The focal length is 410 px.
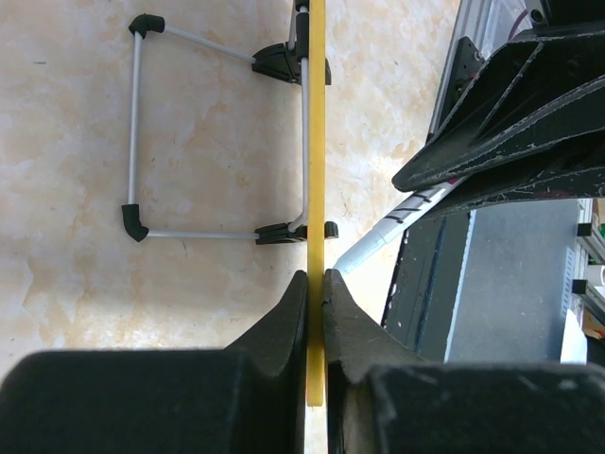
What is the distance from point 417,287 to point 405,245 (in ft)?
0.170

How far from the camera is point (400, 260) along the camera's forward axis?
0.460m

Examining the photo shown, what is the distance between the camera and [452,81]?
1.779 ft

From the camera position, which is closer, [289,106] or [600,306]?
[289,106]

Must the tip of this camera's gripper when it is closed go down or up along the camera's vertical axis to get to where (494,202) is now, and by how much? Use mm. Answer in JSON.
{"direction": "up", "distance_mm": 29}

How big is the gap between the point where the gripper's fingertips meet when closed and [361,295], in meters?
0.278

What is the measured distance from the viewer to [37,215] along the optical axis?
0.247 metres

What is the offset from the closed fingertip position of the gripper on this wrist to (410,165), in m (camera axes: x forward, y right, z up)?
(0.034, 0.043, 0.047)

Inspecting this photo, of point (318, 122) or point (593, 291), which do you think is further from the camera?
point (593, 291)

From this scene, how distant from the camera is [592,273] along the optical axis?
838 mm

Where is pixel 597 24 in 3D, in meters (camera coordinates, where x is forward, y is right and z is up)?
(0.150, 0.113, 0.078)

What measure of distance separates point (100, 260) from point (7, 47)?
0.136 meters

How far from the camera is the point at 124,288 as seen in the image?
0.901ft

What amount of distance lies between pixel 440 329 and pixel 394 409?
0.500m

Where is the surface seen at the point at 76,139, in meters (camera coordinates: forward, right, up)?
(0.262, -0.143, 0.055)

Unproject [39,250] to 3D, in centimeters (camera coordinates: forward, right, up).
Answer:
(24.6, -15.6, -1.4)

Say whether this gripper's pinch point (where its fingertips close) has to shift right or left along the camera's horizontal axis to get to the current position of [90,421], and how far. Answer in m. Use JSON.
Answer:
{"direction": "left", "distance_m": 0.022}

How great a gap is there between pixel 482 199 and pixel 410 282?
31.5cm

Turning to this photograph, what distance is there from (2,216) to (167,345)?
0.424ft

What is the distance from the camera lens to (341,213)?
407mm

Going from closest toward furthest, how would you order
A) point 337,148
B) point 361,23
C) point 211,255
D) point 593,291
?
point 211,255
point 337,148
point 361,23
point 593,291

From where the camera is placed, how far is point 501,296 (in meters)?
0.598

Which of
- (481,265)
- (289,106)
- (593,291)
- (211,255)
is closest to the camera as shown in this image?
(211,255)

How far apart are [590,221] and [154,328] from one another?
36.11 inches

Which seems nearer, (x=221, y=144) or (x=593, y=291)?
(x=221, y=144)

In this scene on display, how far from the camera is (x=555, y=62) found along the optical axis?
152 mm

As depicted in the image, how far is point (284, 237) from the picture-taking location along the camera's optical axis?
0.347 metres
